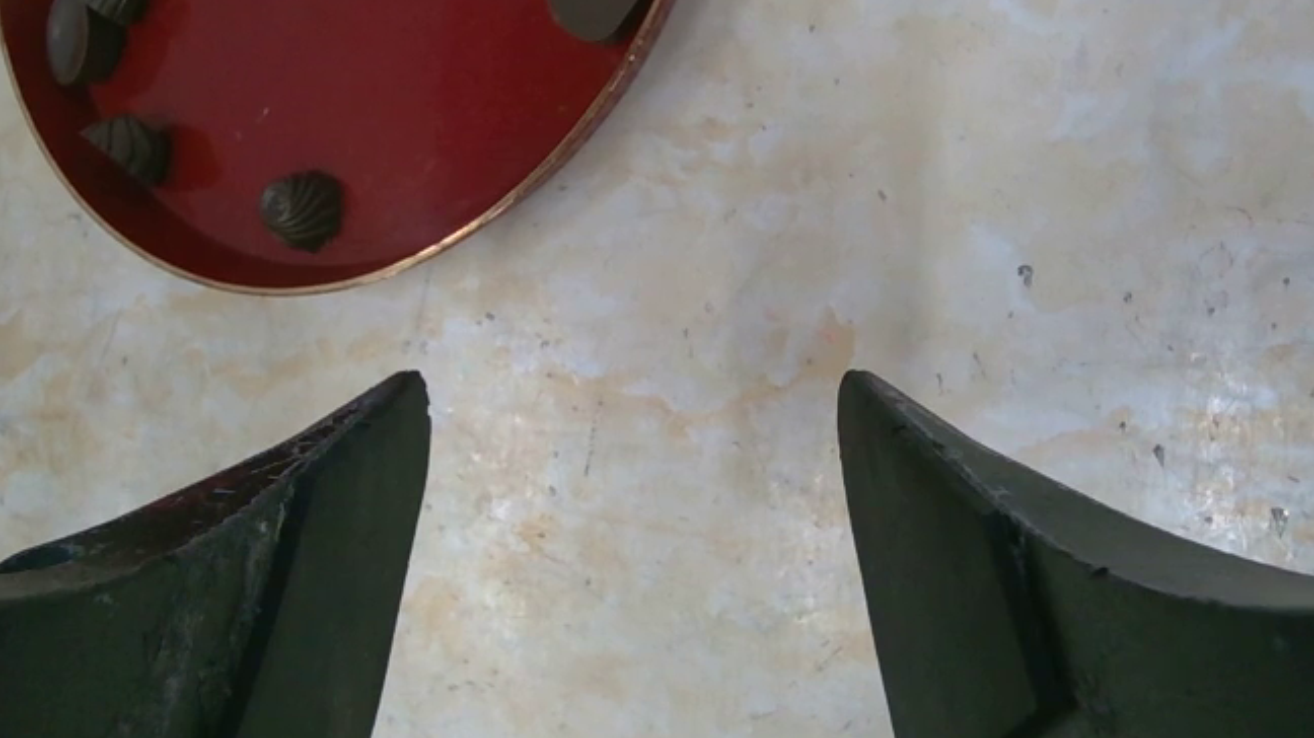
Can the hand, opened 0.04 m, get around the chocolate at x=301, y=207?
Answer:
yes
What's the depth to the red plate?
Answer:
The camera is separated from the red plate by 0.314 m.
